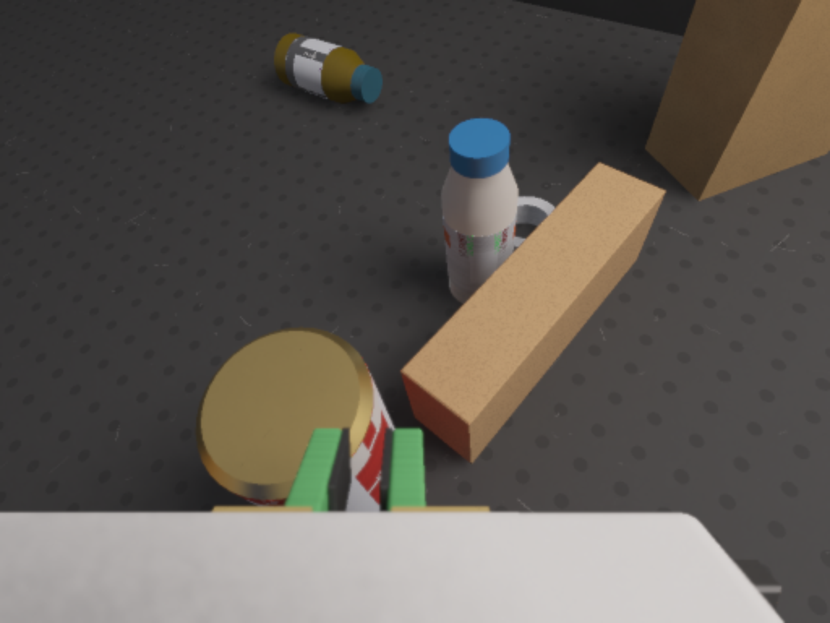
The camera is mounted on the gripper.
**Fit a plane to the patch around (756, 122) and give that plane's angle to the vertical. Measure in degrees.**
0°

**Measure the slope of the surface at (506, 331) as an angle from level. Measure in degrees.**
0°

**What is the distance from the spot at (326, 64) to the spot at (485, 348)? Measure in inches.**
13.0 inches

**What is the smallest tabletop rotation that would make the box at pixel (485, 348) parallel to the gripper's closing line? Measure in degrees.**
48°

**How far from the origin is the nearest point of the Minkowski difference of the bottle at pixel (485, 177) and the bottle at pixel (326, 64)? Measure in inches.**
7.8 inches

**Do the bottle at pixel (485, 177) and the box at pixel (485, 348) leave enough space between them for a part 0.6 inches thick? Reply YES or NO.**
NO

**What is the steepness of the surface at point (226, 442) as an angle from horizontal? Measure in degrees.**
0°

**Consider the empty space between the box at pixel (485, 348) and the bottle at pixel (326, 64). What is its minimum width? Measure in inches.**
9.1 inches

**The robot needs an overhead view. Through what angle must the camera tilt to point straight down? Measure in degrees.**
33°

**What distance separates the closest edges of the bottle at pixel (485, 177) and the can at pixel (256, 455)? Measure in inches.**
4.0 inches

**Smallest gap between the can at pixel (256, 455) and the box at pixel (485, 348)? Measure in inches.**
0.7 inches

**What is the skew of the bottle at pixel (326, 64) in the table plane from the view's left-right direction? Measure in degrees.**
35°

